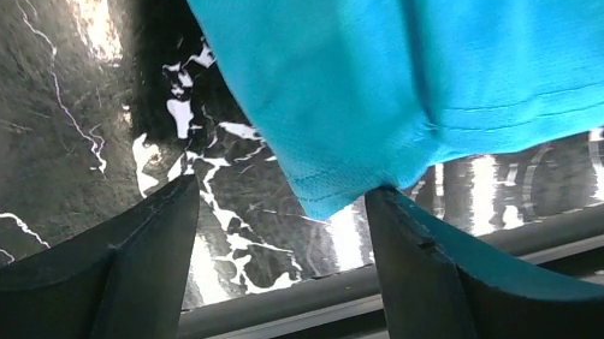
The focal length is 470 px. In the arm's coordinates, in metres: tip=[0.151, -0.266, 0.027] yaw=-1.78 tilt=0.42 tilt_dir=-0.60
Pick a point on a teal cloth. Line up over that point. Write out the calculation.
Teal cloth: at (410, 5)
Going straight down, the gripper lands at: (273, 161)
Gap right in the image ≈ 0.036 m
Gap up in the image ≈ 0.059 m
Image right, in the arm's axes = (cos(yaw), sin(yaw)) = (cos(-1.78), sin(-1.78)) = (-0.208, -0.978)
Image up, in the arm's axes = (-sin(yaw), cos(yaw)) = (0.978, -0.208)
Move = gap right · image right + gap up · image up = 0.036 · (-0.208, -0.978) + 0.059 · (0.978, -0.208) = (0.050, -0.047) m
Target = tip + move = (0.151, -0.266) + (0.050, -0.047) = (0.201, -0.313) m
Length of the move = √(0.050² + (-0.047)²) = 0.069 m
Lined up before moving (within 0.02 m)? 0.069 ≥ 0.02, so no
